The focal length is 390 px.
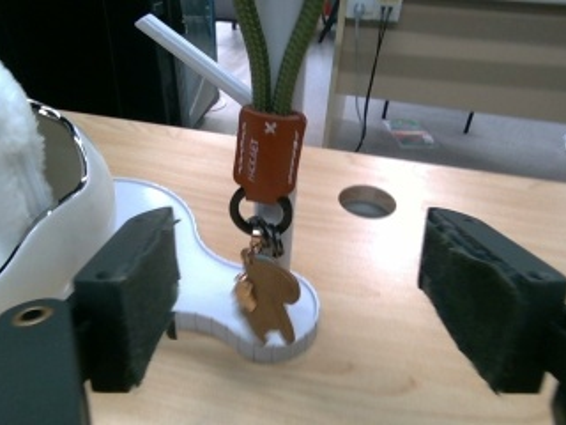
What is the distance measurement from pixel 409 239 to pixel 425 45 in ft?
3.944

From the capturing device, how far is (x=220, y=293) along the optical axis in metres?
0.232

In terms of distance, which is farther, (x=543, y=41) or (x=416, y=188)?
(x=543, y=41)

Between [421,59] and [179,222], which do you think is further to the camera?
[421,59]

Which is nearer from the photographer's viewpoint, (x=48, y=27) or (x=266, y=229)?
(x=266, y=229)

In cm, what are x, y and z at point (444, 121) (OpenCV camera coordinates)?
(86.8, -49.1, 209.8)

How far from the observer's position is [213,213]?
0.317m

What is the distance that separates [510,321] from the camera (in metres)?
0.070

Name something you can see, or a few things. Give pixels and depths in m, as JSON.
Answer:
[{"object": "keychain", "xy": [266, 266], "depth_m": 0.174}]

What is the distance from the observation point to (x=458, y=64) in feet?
4.291

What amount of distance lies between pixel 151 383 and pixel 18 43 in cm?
139.9

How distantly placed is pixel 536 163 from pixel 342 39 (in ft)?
3.669

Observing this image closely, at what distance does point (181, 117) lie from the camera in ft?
5.156

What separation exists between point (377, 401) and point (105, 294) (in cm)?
17.6

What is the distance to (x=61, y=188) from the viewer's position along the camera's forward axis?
7.53 inches

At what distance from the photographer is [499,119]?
2.153 metres

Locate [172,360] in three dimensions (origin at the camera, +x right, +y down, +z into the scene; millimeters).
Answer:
(-61, 82, 210)

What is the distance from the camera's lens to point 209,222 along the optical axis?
0.308 m
